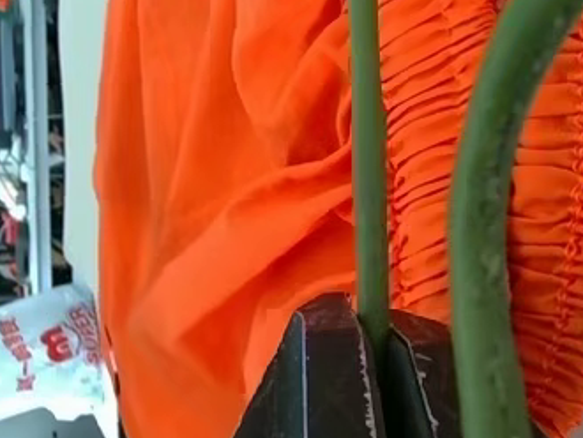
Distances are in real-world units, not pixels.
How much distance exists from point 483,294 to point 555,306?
0.137 ft

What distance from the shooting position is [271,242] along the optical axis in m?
0.141

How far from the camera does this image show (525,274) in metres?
0.099

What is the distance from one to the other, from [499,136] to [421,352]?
2.4 centimetres

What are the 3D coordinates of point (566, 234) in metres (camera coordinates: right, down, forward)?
(0.039, 0.002, 0.098)

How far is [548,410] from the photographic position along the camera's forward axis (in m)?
0.103

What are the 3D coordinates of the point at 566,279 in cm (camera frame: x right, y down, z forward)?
(3.9, 0.9, 9.8)

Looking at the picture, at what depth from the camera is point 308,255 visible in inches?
5.47

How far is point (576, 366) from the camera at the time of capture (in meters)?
0.100

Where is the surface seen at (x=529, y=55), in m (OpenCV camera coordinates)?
(0.021, -0.014, 0.061)

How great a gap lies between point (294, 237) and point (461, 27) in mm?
50

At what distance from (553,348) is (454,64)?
4.5 cm

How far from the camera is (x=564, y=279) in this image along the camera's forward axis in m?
0.098

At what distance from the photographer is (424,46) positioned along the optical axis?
0.110 metres

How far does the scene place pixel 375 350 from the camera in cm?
7.7

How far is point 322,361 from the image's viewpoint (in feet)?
0.229
